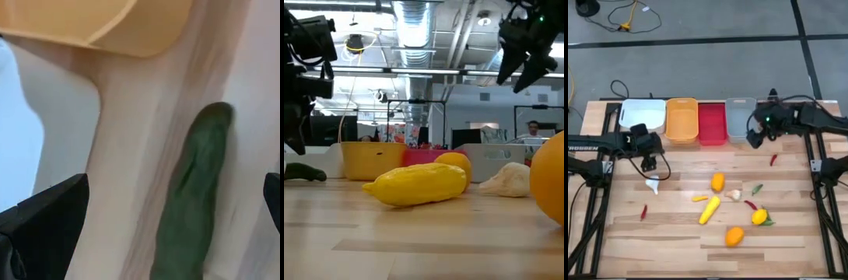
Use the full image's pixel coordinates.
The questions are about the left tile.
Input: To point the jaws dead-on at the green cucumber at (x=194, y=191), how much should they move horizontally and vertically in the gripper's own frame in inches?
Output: 0.5 inches to the right / 0.8 inches down
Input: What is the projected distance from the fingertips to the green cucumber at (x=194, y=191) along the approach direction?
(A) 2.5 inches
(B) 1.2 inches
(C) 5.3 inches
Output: B
